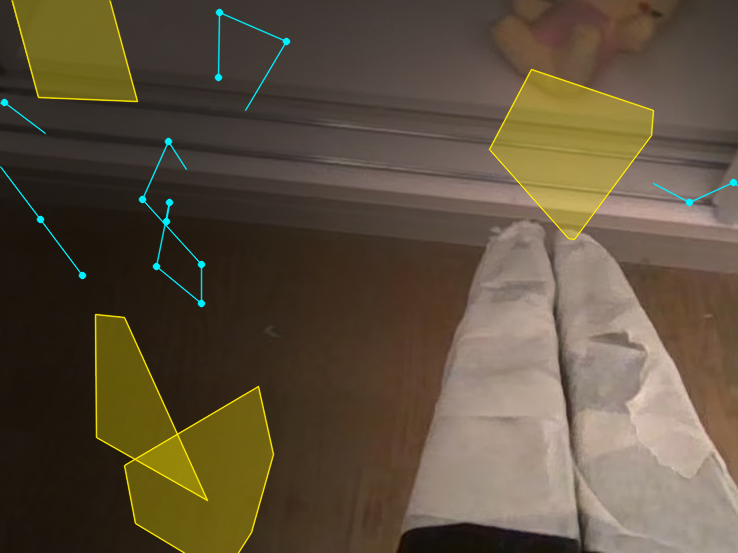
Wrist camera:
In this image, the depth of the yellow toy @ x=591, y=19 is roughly 71.5 centimetres.
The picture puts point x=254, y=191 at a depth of 77.6 centimetres.
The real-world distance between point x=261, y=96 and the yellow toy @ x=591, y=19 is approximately 31.0 centimetres.
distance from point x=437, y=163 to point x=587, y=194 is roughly 13.9 centimetres
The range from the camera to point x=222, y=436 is 72.8 centimetres.
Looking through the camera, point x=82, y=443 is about 73.3 centimetres away.
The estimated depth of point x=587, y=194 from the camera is 73.2 centimetres.
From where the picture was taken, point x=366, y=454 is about 71.3 centimetres away.
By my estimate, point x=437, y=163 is 75.3 centimetres from the camera.
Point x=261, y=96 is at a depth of 79.2 centimetres.
